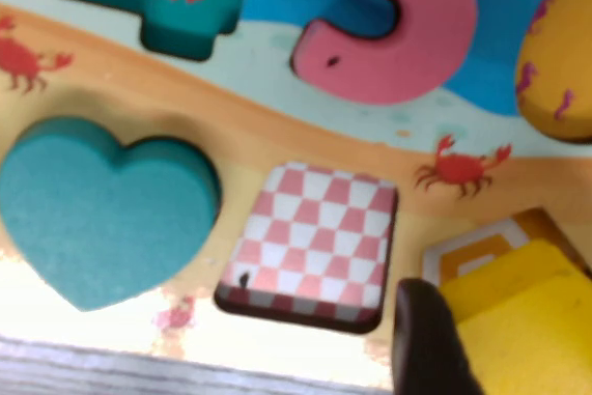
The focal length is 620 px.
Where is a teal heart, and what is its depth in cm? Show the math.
Location: (100, 209)
Edges: (34, 127), (177, 270)
Span in pixels = √((177 - 34)² + (270 - 127)²) = 202 px
Actual span ≈ 3.5 cm
Distance from the camera = focal length · actual span / span in pixels = 620 · 3.5 / 202 = 10.7 cm
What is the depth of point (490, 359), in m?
0.105
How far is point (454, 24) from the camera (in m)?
0.101
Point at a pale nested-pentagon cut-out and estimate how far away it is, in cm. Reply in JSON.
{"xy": [472, 255], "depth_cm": 12.3}
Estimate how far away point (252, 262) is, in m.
0.127
